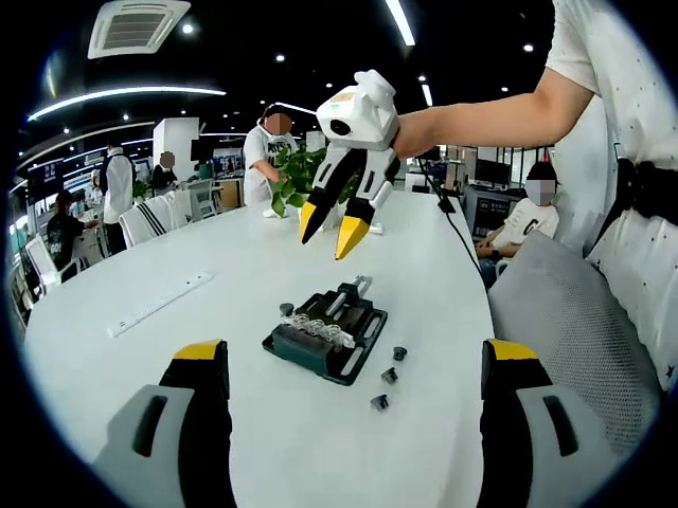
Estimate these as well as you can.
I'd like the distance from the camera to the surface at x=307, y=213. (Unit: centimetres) 25.9 centimetres
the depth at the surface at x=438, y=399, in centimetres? 19.6 centimetres
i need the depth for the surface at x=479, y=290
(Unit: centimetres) 40.8 centimetres
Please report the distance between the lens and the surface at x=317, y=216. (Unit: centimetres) 26.2 centimetres
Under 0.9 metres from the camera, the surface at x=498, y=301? Yes
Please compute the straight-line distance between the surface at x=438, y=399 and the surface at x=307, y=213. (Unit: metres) 0.267 metres
